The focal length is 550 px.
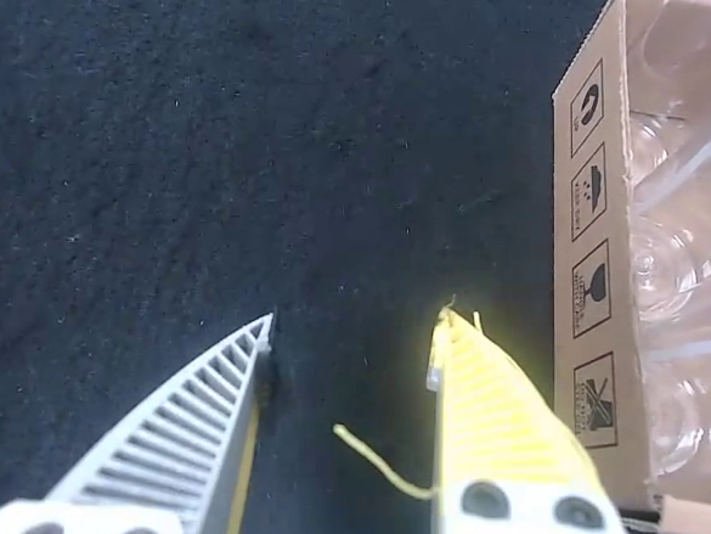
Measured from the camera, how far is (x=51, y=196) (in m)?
0.215

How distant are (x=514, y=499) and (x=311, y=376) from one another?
0.110 metres

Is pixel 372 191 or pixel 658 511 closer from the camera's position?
pixel 658 511

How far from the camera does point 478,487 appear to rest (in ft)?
0.267

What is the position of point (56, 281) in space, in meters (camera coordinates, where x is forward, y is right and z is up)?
(0.198, -0.107, -0.005)

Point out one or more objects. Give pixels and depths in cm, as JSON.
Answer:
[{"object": "table", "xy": [150, 116], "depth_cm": 23.2}]

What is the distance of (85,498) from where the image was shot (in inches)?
3.17

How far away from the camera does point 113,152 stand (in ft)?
0.735

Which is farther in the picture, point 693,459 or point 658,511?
point 693,459

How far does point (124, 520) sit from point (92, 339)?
0.428ft

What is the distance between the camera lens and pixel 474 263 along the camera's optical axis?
0.201 m

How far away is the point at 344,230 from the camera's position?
0.207 meters

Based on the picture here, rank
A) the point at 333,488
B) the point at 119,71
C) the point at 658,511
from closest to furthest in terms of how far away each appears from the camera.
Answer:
the point at 658,511 → the point at 333,488 → the point at 119,71

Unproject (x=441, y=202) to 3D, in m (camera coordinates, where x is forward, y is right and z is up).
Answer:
(0.213, 0.033, 0.025)

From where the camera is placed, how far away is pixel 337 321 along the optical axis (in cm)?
19.1

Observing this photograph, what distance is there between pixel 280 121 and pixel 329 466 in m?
0.139

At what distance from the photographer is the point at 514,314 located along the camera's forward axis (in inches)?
7.55

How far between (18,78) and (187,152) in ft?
0.294
